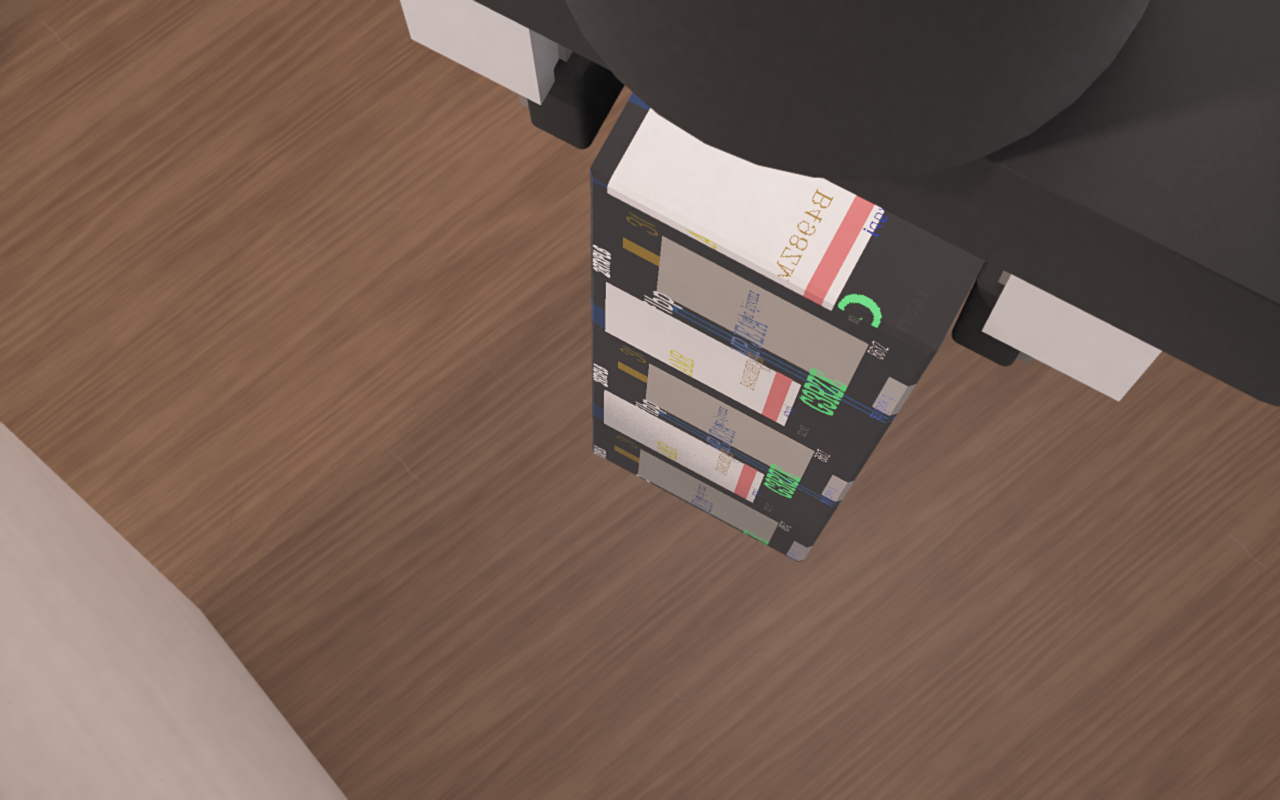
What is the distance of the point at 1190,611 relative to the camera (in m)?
1.56

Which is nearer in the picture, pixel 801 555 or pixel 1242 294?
pixel 1242 294

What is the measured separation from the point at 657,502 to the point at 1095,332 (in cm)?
131.1

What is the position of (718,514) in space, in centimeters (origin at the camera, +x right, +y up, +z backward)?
(1.5, -2.2, -47.5)

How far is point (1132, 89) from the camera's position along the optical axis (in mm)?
230

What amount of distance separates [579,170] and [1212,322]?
55.47 inches

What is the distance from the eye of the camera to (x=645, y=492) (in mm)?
1583

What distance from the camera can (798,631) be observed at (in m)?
1.56

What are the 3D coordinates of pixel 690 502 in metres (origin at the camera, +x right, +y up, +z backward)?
(0.010, -0.020, -0.479)

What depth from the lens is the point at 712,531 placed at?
1577 mm

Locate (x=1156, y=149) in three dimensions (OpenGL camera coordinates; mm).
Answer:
(48, 23, -229)

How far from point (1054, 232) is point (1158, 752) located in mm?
1356

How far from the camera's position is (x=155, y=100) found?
164.9cm

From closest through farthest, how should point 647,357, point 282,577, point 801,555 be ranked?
point 647,357
point 801,555
point 282,577

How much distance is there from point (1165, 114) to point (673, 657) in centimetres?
134.2

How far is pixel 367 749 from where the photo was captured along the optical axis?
154.3cm

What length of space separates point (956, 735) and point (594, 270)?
124.5 centimetres

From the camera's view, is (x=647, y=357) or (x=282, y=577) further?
(x=282, y=577)

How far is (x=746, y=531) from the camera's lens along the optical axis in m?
0.48

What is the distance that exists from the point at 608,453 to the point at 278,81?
122.2 centimetres

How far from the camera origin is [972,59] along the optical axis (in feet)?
0.64

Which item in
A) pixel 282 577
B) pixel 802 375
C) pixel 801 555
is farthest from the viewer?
pixel 282 577
